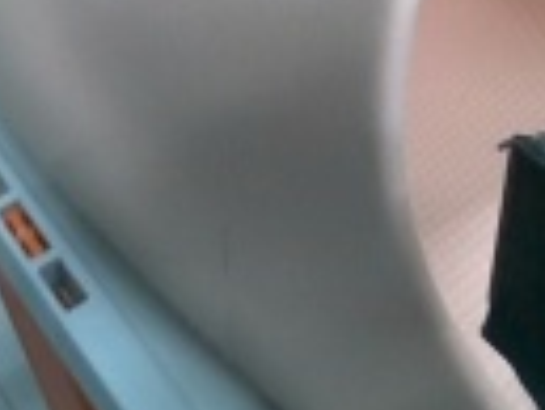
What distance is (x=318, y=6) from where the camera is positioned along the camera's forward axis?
0.369 ft

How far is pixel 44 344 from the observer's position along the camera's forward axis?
169mm

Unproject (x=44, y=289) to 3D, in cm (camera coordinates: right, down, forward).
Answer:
(-3.8, 1.4, 15.1)

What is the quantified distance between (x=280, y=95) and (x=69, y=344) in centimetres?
5.9

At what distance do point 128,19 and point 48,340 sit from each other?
6.4cm

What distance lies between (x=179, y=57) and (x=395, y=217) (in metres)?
0.04

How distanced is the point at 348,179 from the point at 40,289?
0.205ft

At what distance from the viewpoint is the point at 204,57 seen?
0.13m

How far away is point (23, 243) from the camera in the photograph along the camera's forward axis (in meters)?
0.15

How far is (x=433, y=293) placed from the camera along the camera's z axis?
0.12m

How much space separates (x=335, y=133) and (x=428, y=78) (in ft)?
0.21

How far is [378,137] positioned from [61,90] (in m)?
0.06

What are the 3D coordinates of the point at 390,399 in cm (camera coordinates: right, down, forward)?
(1.5, 2.5, 12.3)

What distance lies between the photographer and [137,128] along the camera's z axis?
13.7 centimetres

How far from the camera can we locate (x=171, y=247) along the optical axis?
0.14m

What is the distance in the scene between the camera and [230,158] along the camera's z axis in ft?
0.42

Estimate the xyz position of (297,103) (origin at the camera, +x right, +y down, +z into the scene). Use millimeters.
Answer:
(3, -13, 116)

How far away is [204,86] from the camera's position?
0.416 ft
